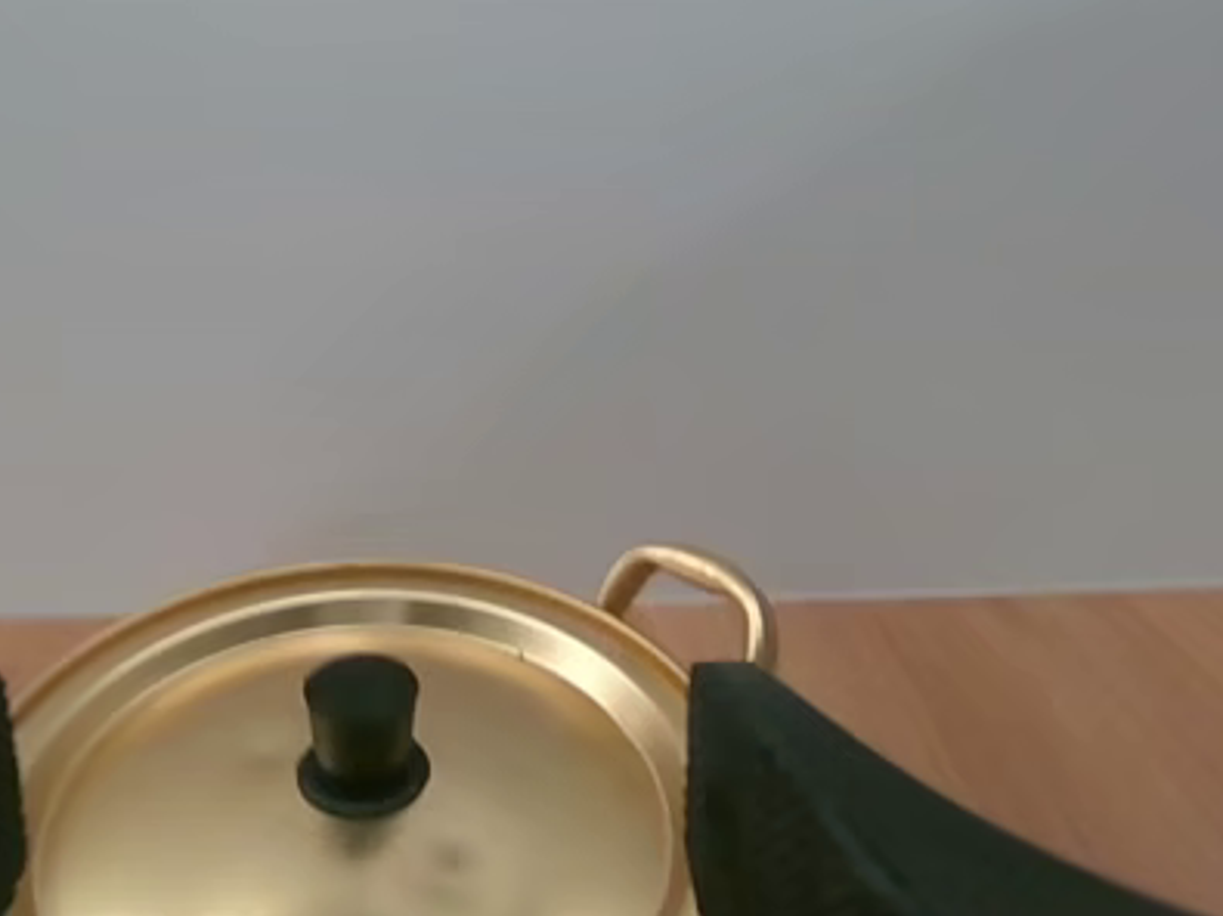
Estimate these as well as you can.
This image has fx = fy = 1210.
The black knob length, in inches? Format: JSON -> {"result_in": 1.3}
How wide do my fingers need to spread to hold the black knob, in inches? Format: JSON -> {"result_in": 0.8}
